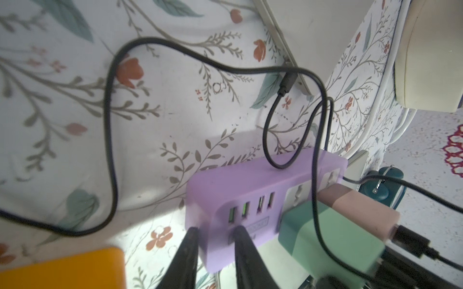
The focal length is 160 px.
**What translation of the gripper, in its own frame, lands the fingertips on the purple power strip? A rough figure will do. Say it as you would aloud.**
Two centimetres right, then two centimetres up, then one centimetre forward

